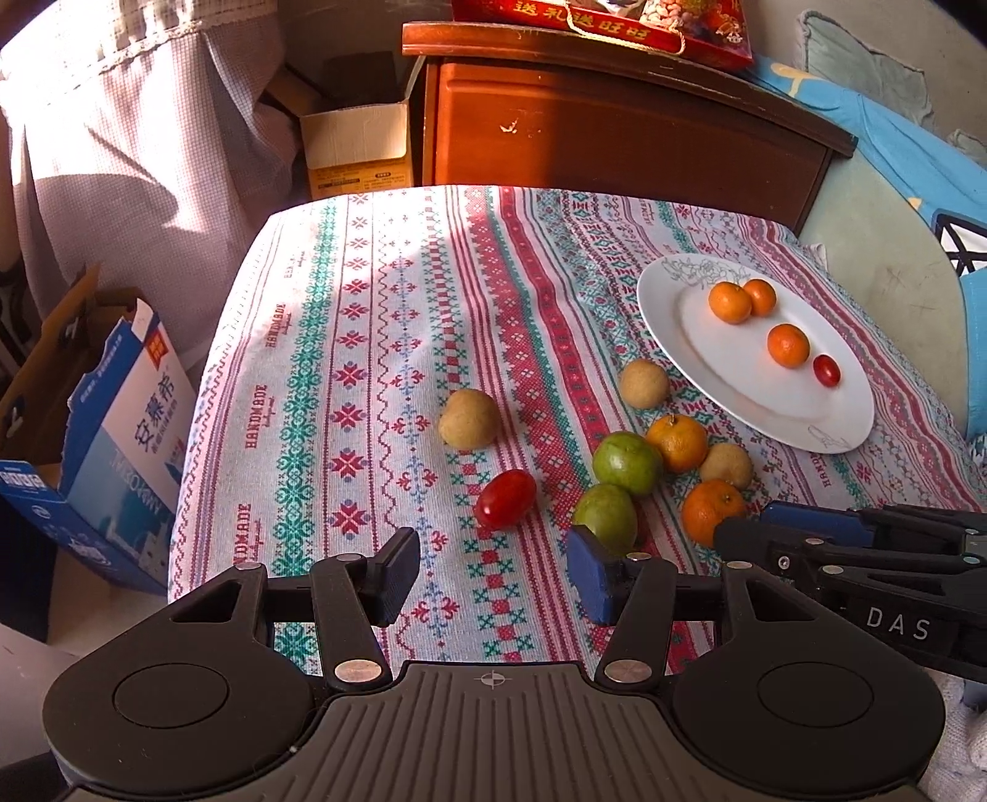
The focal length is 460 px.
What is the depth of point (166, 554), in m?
0.41
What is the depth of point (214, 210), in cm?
38.7
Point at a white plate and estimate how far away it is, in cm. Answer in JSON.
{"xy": [741, 395], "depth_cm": 25.7}
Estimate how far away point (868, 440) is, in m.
0.26
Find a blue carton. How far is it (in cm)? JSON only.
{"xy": [118, 432], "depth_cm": 33.5}
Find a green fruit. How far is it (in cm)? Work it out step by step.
Pixel: (608, 516)
Opposite edges: (582, 494), (637, 537)
Span in pixels = sqrt((637 - 582)**2 + (537 - 494)**2) = 70 px
True span ~ 3.0 cm
Distance = focal length * true span / span in pixels = 460 * 3.0 / 70 = 19.7 cm
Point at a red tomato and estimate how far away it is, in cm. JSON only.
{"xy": [504, 498], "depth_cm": 19.0}
